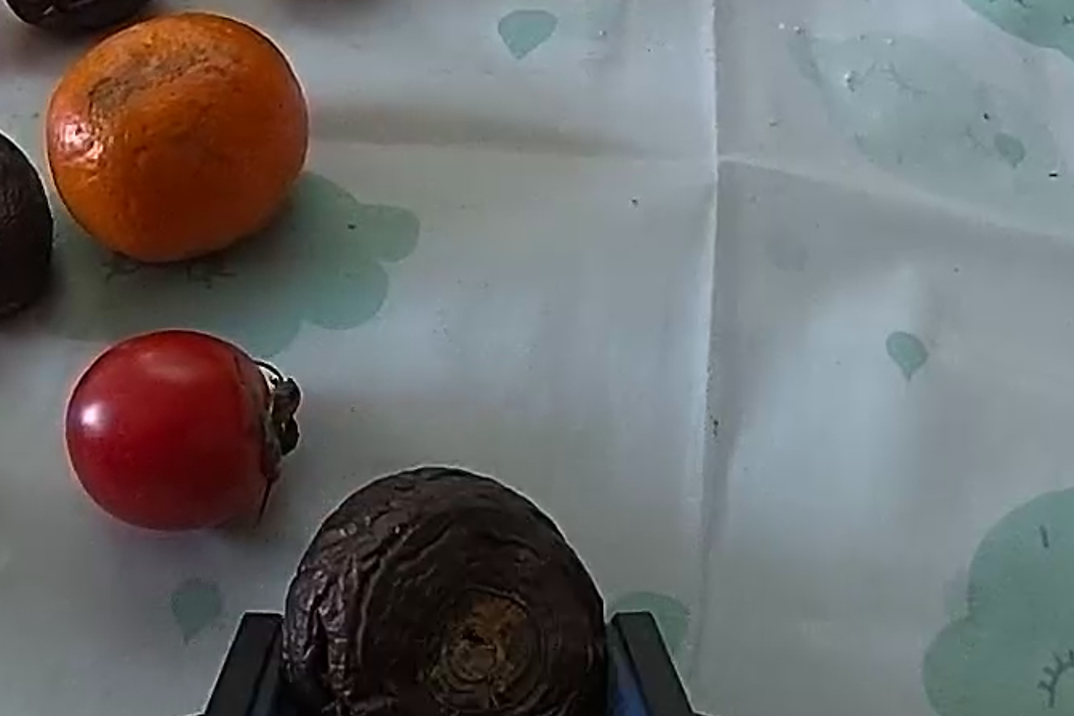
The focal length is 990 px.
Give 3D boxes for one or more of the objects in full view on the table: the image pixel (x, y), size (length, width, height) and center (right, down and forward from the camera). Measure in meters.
1. red tomato: [173, 430], [0.029, 0.022, 0.023], [-0.046, 0.012, 0.126] m
2. orange citrus fruit: [175, 136], [0.037, 0.035, 0.030], [-0.055, -0.031, 0.146] m

